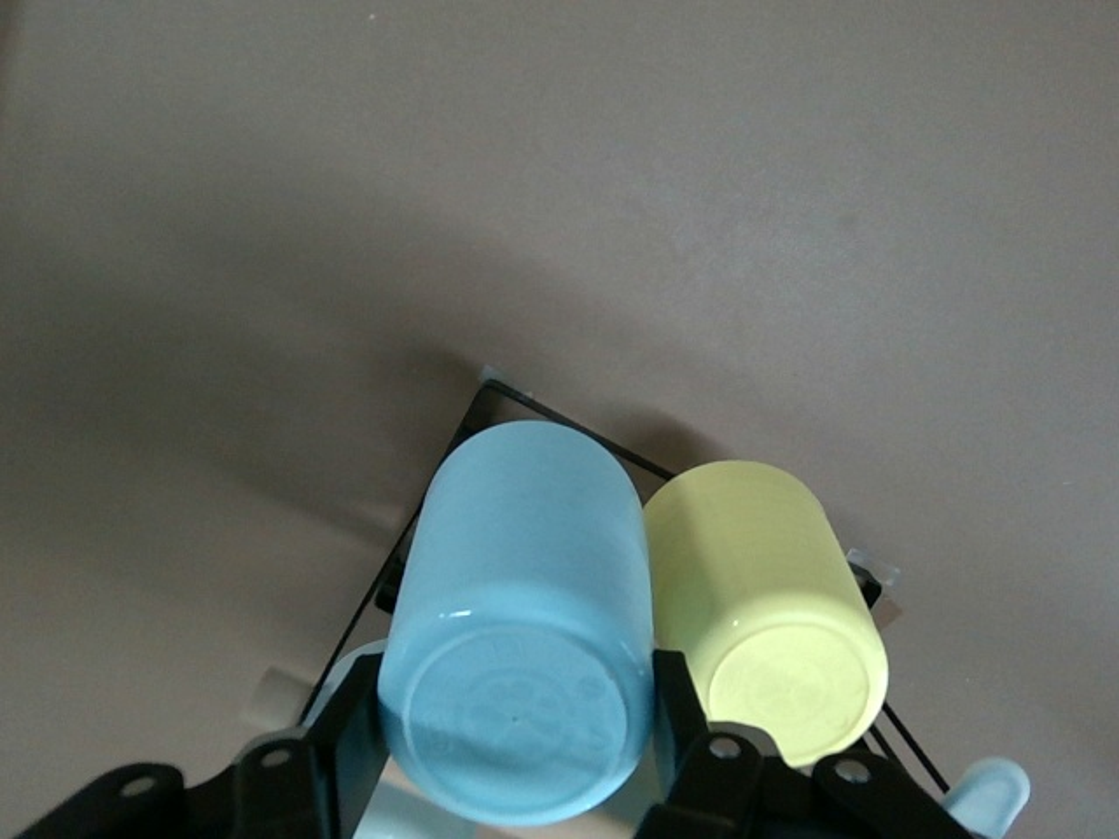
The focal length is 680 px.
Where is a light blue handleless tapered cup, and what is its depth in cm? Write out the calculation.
Pixel: (514, 691)
Opposite edges: (392, 623), (651, 623)
Apparent size = 651 − 392 = 259 px
Actual size ≈ 5.4 cm
Depth = focal length × actual size / apparent size = 680 × 5.4 / 259 = 14.2 cm
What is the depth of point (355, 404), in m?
0.329
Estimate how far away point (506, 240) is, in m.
0.310
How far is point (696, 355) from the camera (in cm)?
32.5
